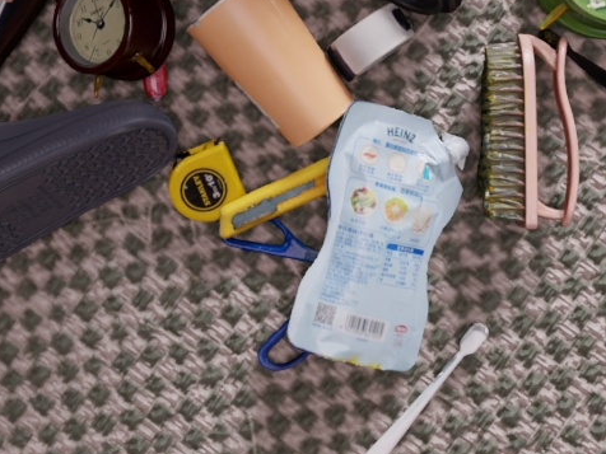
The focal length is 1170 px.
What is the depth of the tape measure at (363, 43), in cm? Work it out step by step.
Edges: (335, 68), (407, 15)
Real size parallel to the image plane ~ 6.8 cm
Apparent size = sqrt((407 - 335)**2 + (68 - 15)**2) = 89 px
Distance = focal length * real size / apparent size = 1170 * 6.8 / 89 = 89.4 cm
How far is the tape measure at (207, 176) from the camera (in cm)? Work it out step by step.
Edges: (189, 149), (217, 220)
Real size parallel to the image plane ~ 5.9 cm
Apparent size = sqrt((217 - 189)**2 + (220 - 149)**2) = 76 px
Distance = focal length * real size / apparent size = 1170 * 5.9 / 76 = 90.8 cm
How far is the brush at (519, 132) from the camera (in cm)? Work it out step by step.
Edges: (528, 34), (528, 228)
Real size parallel to the image plane ~ 14.7 cm
Apparent size = 228 - 34 = 194 px
Distance = focal length * real size / apparent size = 1170 * 14.7 / 194 = 88.7 cm
